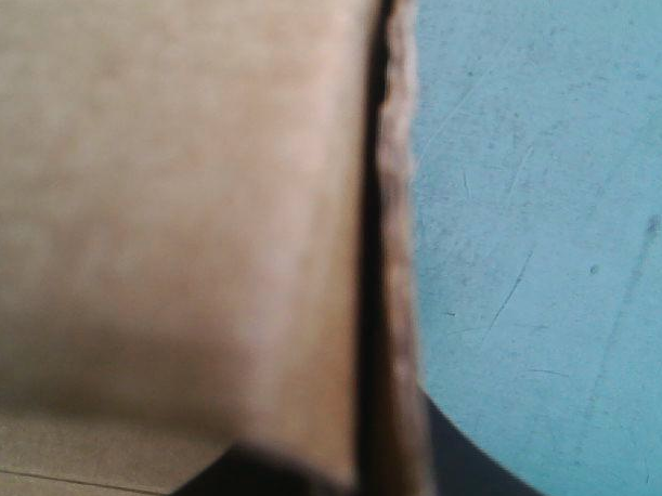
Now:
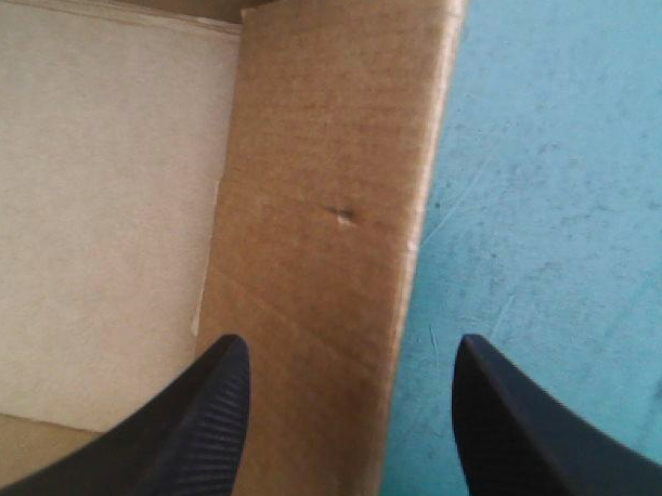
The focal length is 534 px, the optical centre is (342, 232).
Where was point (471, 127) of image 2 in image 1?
[497, 12]
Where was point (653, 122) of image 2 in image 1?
[637, 13]
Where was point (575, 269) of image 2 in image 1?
[581, 126]
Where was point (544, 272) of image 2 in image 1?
[556, 128]
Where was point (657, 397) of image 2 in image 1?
[649, 231]
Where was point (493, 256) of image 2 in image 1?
[516, 115]
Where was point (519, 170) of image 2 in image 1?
[535, 47]
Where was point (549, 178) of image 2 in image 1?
[559, 53]
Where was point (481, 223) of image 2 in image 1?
[506, 88]
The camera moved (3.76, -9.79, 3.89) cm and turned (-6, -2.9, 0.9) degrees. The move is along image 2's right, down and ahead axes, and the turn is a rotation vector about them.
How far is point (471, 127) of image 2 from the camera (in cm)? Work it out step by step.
Same point in image 1: (497, 12)
Lens distortion: small
Corrected for the turn = (497, 12) rotated by (6, 2.9, -0.9) degrees = (532, -64)
Disparity in y = -64 - 127 = -191 px
Pixels from centre = -64 - 232 = -296 px
Depth = (focal length * move down - pixels from centre * move ahead) / disparity = (534 * (-9.79) - (-296) * 3.89) / (-191) = (-5227.86 - (-1151.44)) / (-191) = -4076.42 / (-191) = 21.3 cm
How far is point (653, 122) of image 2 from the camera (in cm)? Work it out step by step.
Same point in image 1: (637, 13)
Lens distortion: small
Corrected for the turn = (637, 13) rotated by (6, 2.9, -0.9) degrees = (686, -69)
Disparity in y = -69 - 122 = -191 px
Pixels from centre = -69 - 232 = -301 px
Depth = (focal length * move down - pixels from centre * move ahead) / disparity = (534 * (-9.79) - (-301) * 3.89) / (-191) = (-5227.86 - (-1170.89)) / (-191) = -4056.97 / (-191) = 21.2 cm
